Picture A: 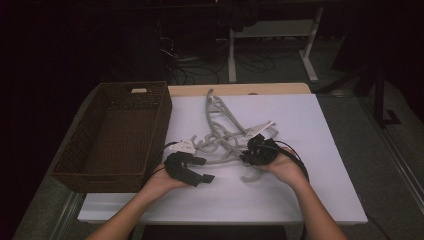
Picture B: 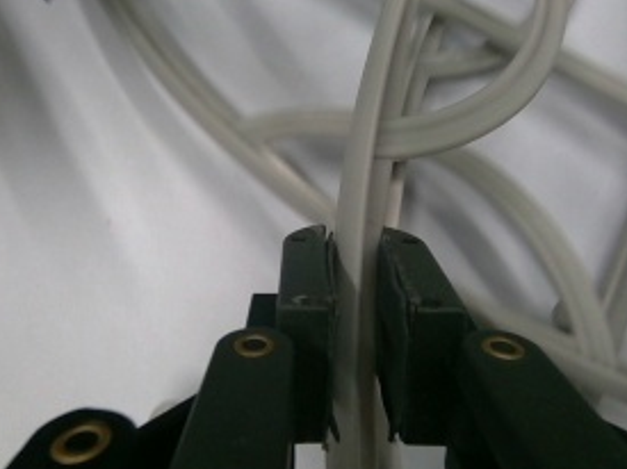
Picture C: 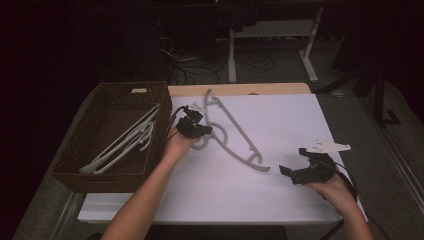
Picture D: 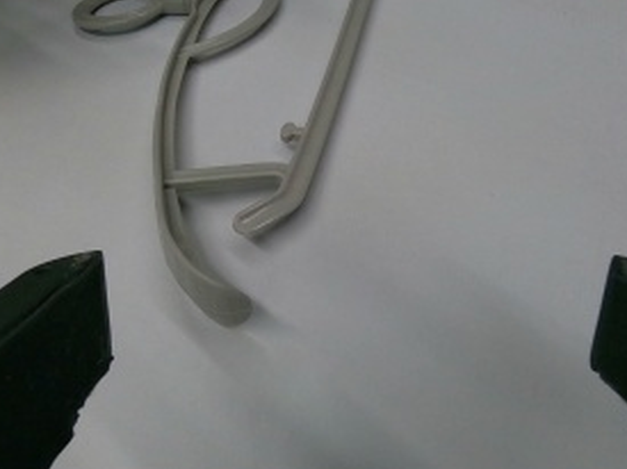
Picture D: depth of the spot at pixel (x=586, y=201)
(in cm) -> 19.5 cm
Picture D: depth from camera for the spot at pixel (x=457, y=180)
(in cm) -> 20.7 cm
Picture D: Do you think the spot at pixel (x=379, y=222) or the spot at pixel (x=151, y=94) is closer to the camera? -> the spot at pixel (x=379, y=222)
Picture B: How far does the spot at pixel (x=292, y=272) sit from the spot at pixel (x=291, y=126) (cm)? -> 9.7 cm
